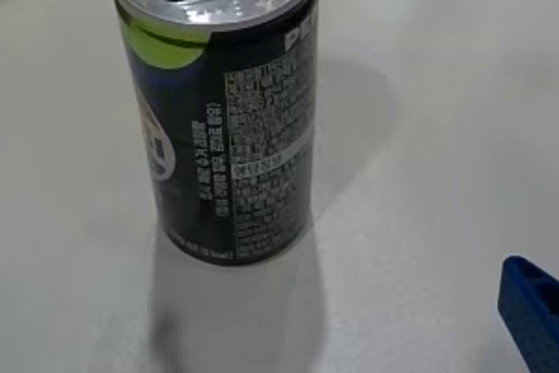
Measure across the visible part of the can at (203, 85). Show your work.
Actual span ≈ 4.9 cm
Opposite edges: (135, 85), (315, 85)
Span in pixels = 315 - 135 = 180 px
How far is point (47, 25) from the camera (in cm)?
33.4
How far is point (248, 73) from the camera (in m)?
0.178
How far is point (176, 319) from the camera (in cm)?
22.9
